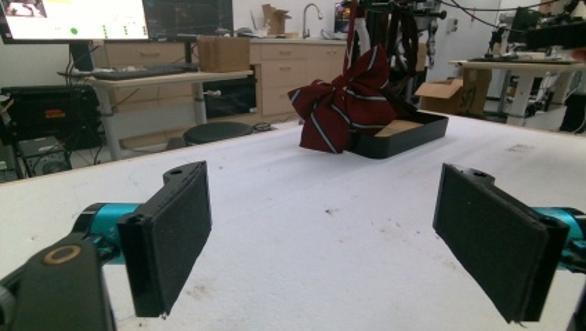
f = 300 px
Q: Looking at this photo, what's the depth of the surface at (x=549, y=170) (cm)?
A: Maybe 35.9 cm.
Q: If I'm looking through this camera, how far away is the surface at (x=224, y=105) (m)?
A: Looks like 2.765 m.
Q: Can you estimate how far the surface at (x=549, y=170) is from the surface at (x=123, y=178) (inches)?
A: roughly 19.6 in
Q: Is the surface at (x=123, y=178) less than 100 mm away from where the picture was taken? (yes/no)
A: No
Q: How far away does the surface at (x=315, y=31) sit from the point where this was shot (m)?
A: Estimated at 3.348 m.
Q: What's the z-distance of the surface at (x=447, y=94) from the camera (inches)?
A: That's 82.5 in.
